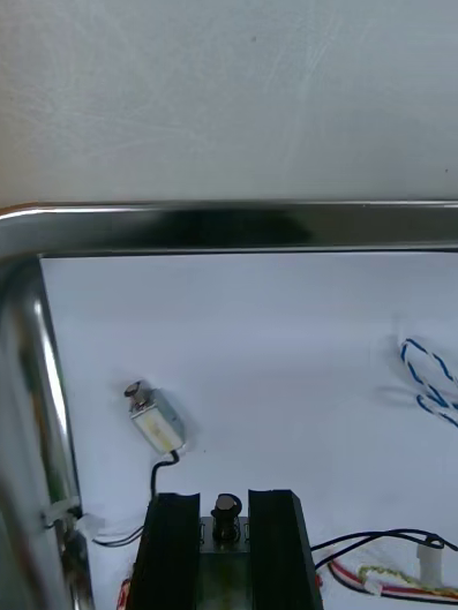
1. Tell me how far into the scene the spot at (387, 69) sits, measured from the camera. Answer in mm.
128 mm
2. Give the range difference of the spot at (346, 379) relative to the spot at (106, 303). Answer in mm.
22 mm
3. i need the depth for the spot at (343, 383)
Answer in mm.
168 mm
4. The spot at (354, 148) and the spot at (227, 220): which is further from the camera?
the spot at (354, 148)
5. Guess how far the spot at (254, 227) is from the lens. Answer in mm.
113 mm
